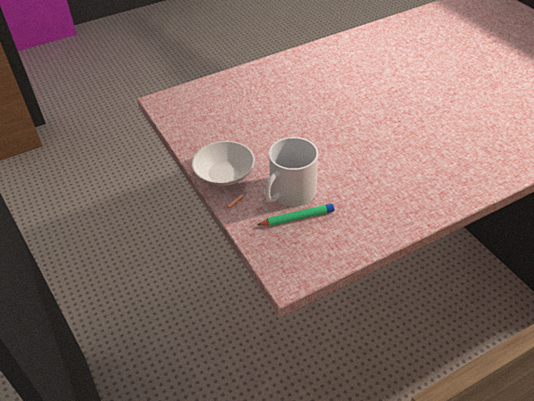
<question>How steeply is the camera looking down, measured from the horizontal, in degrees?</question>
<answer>approx. 46°</answer>
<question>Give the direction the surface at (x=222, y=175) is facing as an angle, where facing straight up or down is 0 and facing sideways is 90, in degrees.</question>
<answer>approx. 0°</answer>
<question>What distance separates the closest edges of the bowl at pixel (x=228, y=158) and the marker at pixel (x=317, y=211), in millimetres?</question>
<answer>approx. 99 millimeters</answer>
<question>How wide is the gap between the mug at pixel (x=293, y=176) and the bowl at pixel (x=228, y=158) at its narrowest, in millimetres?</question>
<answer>approx. 38 millimeters</answer>
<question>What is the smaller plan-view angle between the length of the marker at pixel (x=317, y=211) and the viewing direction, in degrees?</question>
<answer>approx. 76°</answer>
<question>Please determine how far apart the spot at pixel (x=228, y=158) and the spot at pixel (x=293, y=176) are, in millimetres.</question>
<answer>approx. 198 millimeters</answer>
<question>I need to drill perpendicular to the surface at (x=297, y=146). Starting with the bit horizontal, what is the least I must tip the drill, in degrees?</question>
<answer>approx. 0°</answer>
